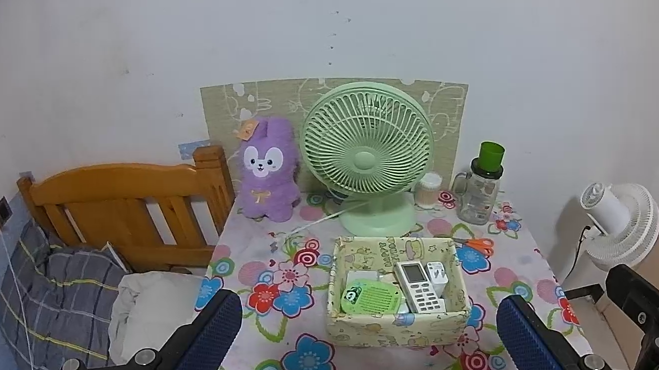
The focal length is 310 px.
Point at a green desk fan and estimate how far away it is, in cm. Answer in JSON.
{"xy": [367, 138], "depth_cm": 45.2}
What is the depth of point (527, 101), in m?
0.658
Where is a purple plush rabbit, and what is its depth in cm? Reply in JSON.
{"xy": [270, 191], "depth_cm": 63.2}
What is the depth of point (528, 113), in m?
0.676
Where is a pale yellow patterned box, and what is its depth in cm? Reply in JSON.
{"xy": [412, 329], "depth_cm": 40.0}
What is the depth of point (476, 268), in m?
0.577
